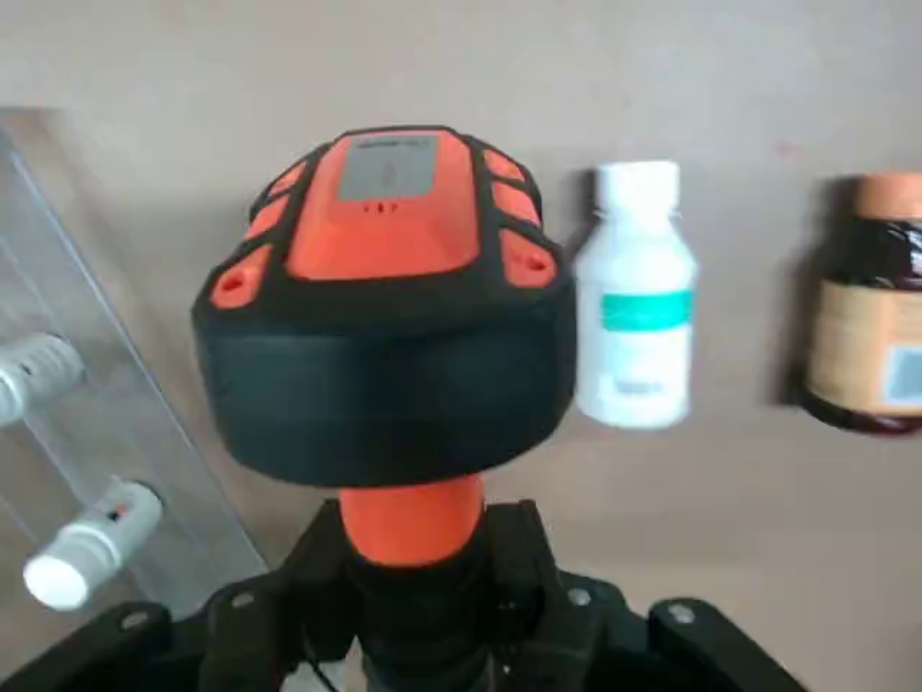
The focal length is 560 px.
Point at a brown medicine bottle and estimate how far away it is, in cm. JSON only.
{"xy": [862, 388], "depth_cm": 21.4}
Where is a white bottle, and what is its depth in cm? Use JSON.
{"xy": [636, 265], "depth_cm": 20.1}
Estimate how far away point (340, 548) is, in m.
0.121
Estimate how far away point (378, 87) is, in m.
0.220
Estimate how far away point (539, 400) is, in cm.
8.0
